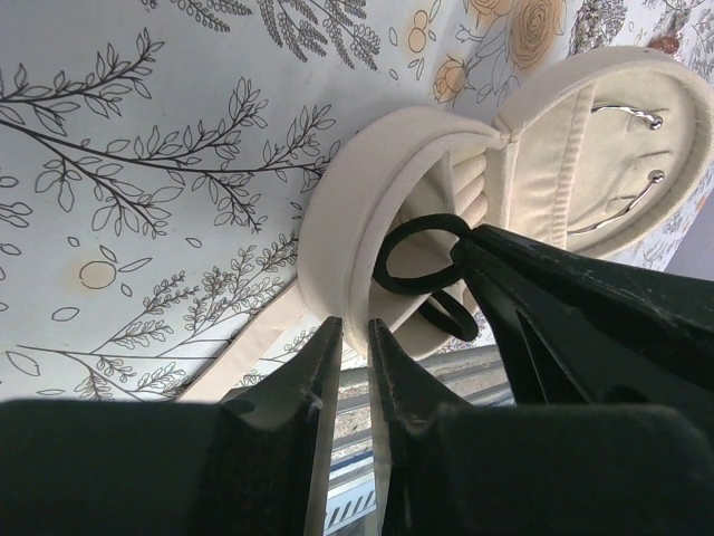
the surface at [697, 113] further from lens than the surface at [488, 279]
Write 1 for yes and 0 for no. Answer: 1
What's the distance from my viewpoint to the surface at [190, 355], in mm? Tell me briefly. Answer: The z-distance from the camera to the surface at [190, 355] is 153 millimetres.
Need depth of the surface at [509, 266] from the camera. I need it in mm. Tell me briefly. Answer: The z-distance from the camera to the surface at [509, 266] is 131 millimetres.
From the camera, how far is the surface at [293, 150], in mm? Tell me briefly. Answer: The surface at [293, 150] has a depth from the camera of 142 millimetres.
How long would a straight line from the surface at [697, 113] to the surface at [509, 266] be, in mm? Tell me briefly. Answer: The real-world distance between the surface at [697, 113] and the surface at [509, 266] is approximately 117 millimetres.
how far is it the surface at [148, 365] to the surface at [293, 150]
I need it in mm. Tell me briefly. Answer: Straight-line distance, the surface at [148, 365] to the surface at [293, 150]: 86 millimetres.
